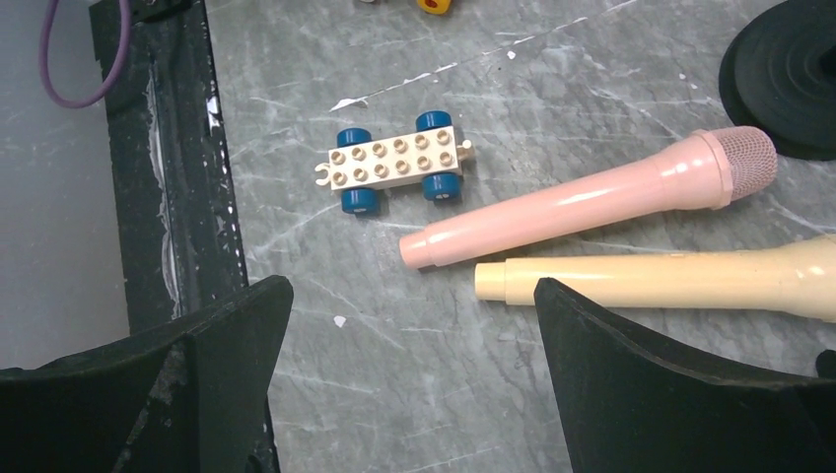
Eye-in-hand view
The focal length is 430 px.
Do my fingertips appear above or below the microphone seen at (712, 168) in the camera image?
below
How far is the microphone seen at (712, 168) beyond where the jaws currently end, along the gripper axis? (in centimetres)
10.5
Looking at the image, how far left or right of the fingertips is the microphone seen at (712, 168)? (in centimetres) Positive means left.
-17.0
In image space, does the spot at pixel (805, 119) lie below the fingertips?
no
